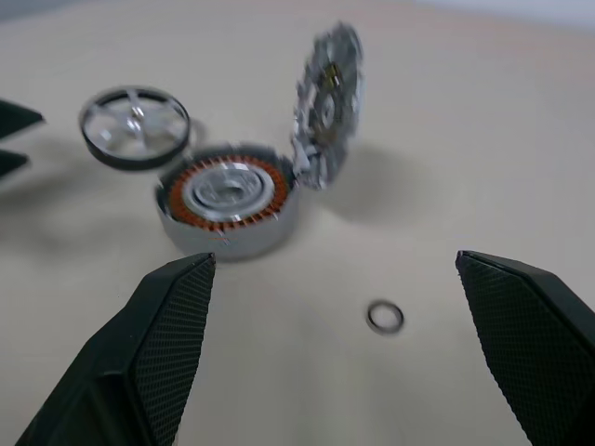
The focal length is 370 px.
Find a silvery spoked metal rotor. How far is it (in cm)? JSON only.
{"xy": [135, 127], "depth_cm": 28.0}
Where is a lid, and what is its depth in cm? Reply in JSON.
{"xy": [329, 88], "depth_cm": 19.6}
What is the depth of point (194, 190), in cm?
23.3
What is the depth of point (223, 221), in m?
0.214
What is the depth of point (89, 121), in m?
0.281
